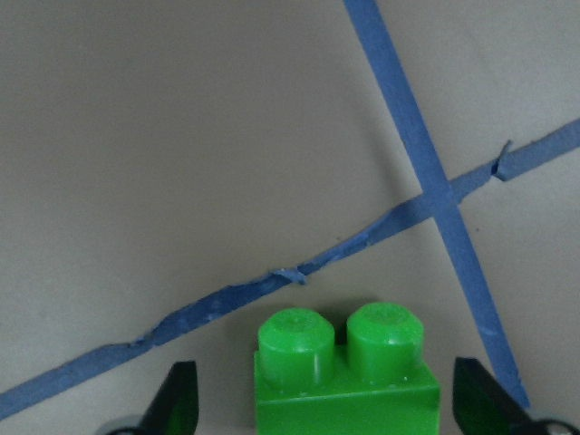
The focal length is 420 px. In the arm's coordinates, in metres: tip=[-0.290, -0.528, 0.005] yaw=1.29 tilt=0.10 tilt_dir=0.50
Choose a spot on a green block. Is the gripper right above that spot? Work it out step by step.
Green block: pixel (372, 385)
Where the gripper would land: (322, 369)
Error right in the picture: about 0.014 m
Error up in the picture: about 0.003 m
Picture right, in the arm's axes = (cos(yaw), sin(yaw)) = (cos(1.29), sin(1.29)) = (0.277, 0.961)
Picture up, in the arm's axes = (-sin(yaw), cos(yaw)) = (-0.961, 0.277)
Move = error right * picture right + error up * picture up = 0.014 * (0.277, 0.961) + 0.003 * (-0.961, 0.277) = (0.001, 0.014) m
Goal = tip + move = (-0.290, -0.528) + (0.001, 0.014) = (-0.289, -0.514) m
Length of the move = sqrt(0.001^2 + 0.014^2) = 0.014 m
Lined up (within 0.02 m)? 0.014 < 0.02, so yes
